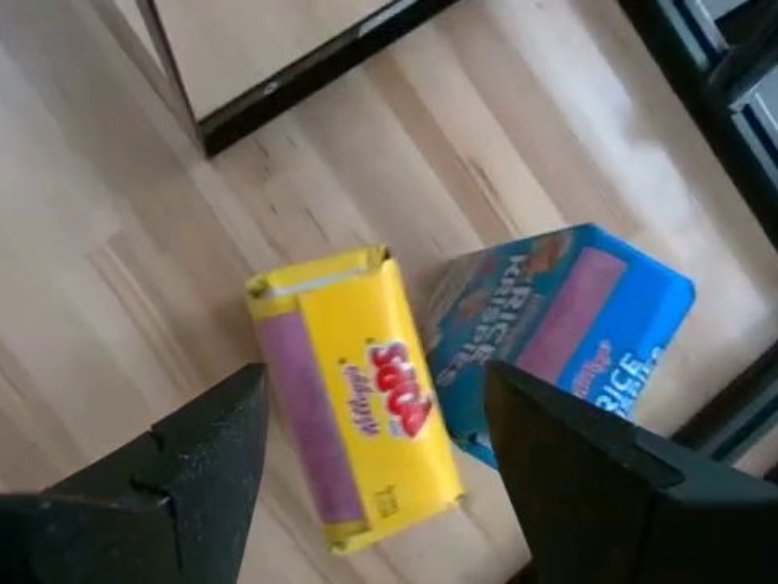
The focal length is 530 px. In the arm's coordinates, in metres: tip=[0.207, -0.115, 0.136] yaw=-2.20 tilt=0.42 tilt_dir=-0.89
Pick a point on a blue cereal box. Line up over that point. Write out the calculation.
Blue cereal box: at (566, 331)
Where the gripper would land: (357, 367)
Error right in the picture ≈ 0.055 m
Error up in the picture ≈ 0.009 m
Picture right, in the arm's axes = (cos(yaw), sin(yaw)) = (cos(-2.20), sin(-2.20)) = (-0.589, -0.808)
Picture up, in the arm's axes = (-sin(yaw), cos(yaw)) = (0.808, -0.589)
Move = error right × picture right + error up × picture up = 0.055 × (-0.589, -0.808) + 0.009 × (0.808, -0.589) = (-0.025, -0.050) m
New position = tip + move = (0.207, -0.115) + (-0.025, -0.050) = (0.182, -0.165) m
Length of the move = √((-0.025)² + (-0.050)²) = 0.056 m
Lined up before moving (within 0.02 m)? 0.056 ≥ 0.02, so no
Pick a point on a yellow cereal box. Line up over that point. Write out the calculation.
Yellow cereal box: at (355, 412)
Where the gripper would land: (357, 367)
Error right in the picture ≈ 0.000 m
Error up in the picture ≈ -0.014 m
Picture right, in the arm's axes = (cos(yaw), sin(yaw)) = (cos(-2.20), sin(-2.20)) = (-0.589, -0.808)
Picture up, in the arm's axes = (-sin(yaw), cos(yaw)) = (0.808, -0.589)
Move = error right × picture right + error up × picture up = 0.000 × (-0.589, -0.808) + (-0.014) × (0.808, -0.589) = (-0.011, 0.008) m
New position = tip + move = (0.207, -0.115) + (-0.011, 0.008) = (0.196, -0.107) m
Length of the move = √((-0.011)² + 0.008²) = 0.014 m
Lined up before moving (within 0.02 m)? 0.014 < 0.02, so yes
